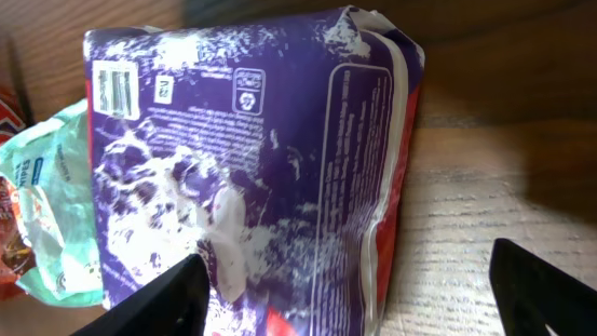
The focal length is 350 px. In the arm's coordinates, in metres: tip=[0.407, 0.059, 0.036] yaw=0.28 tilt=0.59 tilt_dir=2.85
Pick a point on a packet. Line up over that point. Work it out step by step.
Packet: at (252, 116)
Spot straight below the gripper: (339, 275)
Error right in the image ≈ -0.019 m
Error up in the image ≈ 0.044 m
Image right, in the arm's axes = (cos(yaw), sin(yaw)) = (cos(0.28), sin(0.28)) = (0.961, 0.276)
Image up, in the arm's axes = (-sin(yaw), cos(yaw)) = (-0.276, 0.961)
Move = error right × image right + error up × image up = -0.019 × (0.961, 0.276) + 0.044 × (-0.276, 0.961) = (-0.030, 0.037) m
Goal = tip + move = (0.407, 0.059) + (-0.030, 0.037) = (0.377, 0.096) m
Distance to move = √((-0.030)² + 0.037²) = 0.048 m
Lined up to begin with (within 0.02 m)? 0.048 ≥ 0.02, so no
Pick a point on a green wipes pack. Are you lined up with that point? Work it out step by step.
Green wipes pack: at (43, 165)
Spot straight below the gripper: (339, 275)
Error right in the image ≈ -0.194 m
Error up in the image ≈ 0.013 m
Image right, in the arm's axes = (cos(yaw), sin(yaw)) = (cos(0.28), sin(0.28)) = (0.961, 0.276)
Image up, in the arm's axes = (-sin(yaw), cos(yaw)) = (-0.276, 0.961)
Move = error right × image right + error up × image up = -0.194 × (0.961, 0.276) + 0.013 × (-0.276, 0.961) = (-0.190, -0.041) m
Goal = tip + move = (0.407, 0.059) + (-0.190, -0.041) = (0.217, 0.018) m
Distance to move = √((-0.190)² + (-0.041)²) = 0.194 m
Lined up (within 0.02 m)? 0.194 ≥ 0.02, so no
